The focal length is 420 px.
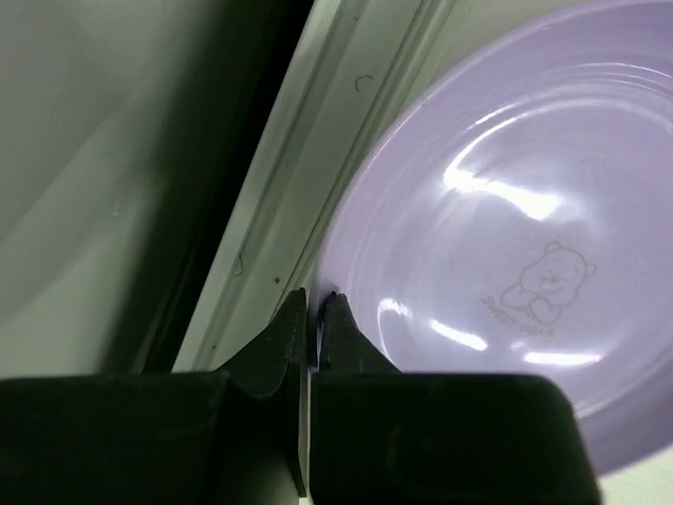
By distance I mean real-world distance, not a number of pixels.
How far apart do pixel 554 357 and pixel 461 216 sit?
0.082m

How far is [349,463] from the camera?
1.18 inches

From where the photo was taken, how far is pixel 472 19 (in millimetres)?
140

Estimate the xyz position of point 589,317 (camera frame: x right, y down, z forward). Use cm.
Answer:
(11.0, 2.8, 17.8)

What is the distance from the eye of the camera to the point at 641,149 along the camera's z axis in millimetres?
148

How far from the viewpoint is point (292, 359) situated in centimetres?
8.7

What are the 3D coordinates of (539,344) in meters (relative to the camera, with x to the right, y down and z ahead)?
(0.090, 0.041, 0.181)

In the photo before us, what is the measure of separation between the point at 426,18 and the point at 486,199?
2.69 inches

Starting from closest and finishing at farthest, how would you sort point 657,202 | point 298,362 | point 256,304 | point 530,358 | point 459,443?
1. point 459,443
2. point 298,362
3. point 657,202
4. point 530,358
5. point 256,304

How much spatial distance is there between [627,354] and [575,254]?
6.1 centimetres

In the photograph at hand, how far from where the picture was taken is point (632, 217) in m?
0.159

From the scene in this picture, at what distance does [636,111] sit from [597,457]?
15.3cm

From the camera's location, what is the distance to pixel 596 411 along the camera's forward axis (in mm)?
192

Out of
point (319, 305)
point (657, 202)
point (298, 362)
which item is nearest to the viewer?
point (298, 362)

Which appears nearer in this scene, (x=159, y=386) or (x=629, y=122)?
(x=159, y=386)

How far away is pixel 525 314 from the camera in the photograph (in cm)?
17.5

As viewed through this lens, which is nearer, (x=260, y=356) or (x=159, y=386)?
(x=159, y=386)

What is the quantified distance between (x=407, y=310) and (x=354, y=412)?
142mm

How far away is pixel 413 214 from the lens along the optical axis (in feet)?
0.512

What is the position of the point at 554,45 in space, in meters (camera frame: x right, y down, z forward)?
(0.066, -0.062, 0.123)

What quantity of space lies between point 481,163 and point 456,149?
0.012 m

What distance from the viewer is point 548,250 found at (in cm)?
16.5

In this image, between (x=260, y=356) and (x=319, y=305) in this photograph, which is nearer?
(x=260, y=356)
